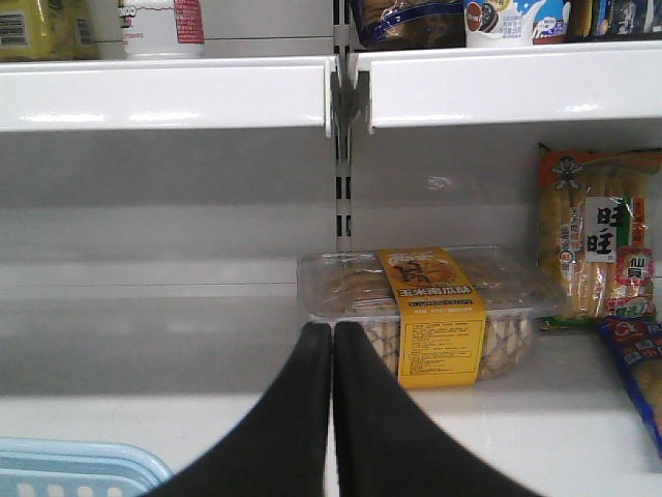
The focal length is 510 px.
Is the strip of image to the left of the blue packet seen at <636, 367> narrower than the strip to its right? Return JSON. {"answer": "no"}
Is a rightward move in the image the correct choice for getting from the white bottle seen at <160, 25> to the blue packet seen at <636, 367>? Return JSON. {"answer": "yes"}
Pushing the basket seen at <72, 464> from its right side in the image, would it travel toward the edge or the middle of the photo? Return JSON. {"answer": "the edge"}
Is the basket seen at <72, 464> closer to the image's left edge than to its right edge? Return JSON. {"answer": "yes"}
